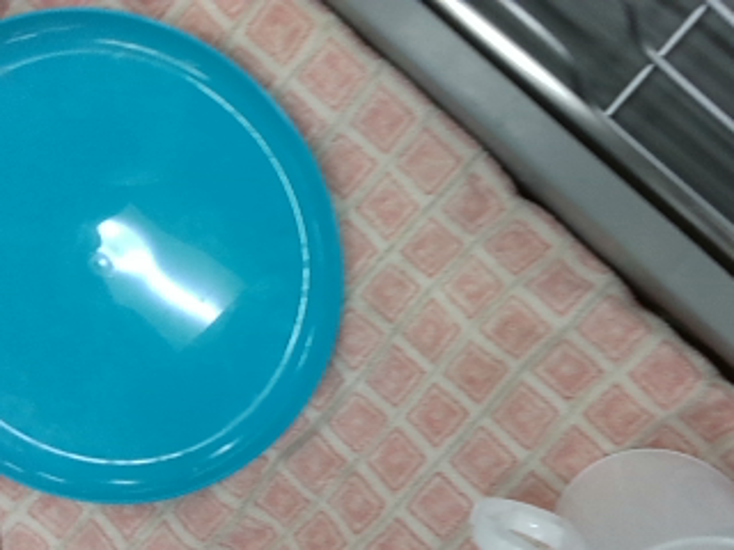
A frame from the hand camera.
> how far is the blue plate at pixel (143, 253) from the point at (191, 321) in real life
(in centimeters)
3.0 centimeters
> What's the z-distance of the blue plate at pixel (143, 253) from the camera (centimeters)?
25.5 centimeters
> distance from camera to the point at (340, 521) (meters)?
0.258 meters
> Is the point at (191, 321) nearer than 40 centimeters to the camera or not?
Yep
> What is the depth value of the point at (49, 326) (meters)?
0.261 meters
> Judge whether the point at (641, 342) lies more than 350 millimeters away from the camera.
Nope
